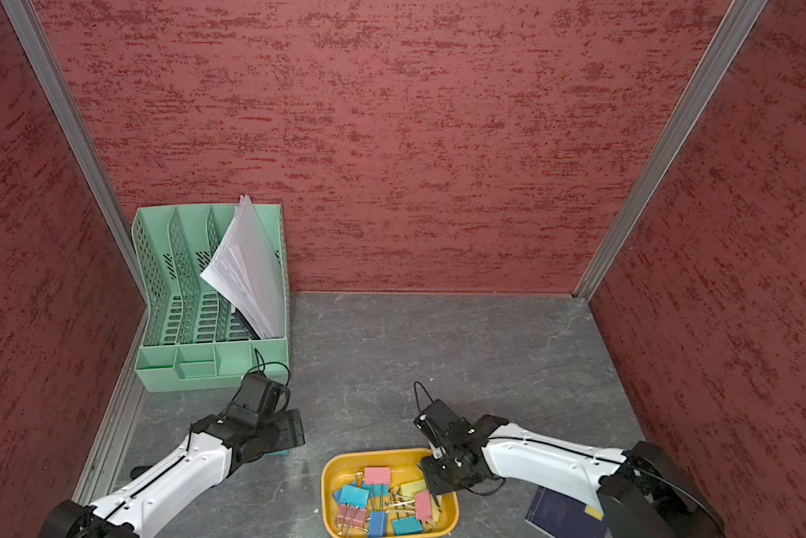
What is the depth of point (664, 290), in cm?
95.9
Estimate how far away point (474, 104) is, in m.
0.872
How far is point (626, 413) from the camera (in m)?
1.013
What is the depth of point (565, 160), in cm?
97.1
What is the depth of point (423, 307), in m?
1.214
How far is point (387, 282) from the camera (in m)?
1.243
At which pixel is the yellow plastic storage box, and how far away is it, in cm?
(367, 495), 83.8 cm
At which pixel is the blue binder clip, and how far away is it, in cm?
(377, 520), 83.5 cm
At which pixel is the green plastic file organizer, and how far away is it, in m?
(215, 278), 0.901 m
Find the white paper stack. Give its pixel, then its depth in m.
(246, 269), 0.958 m
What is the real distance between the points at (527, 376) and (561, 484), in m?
0.567
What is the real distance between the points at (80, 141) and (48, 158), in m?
0.083
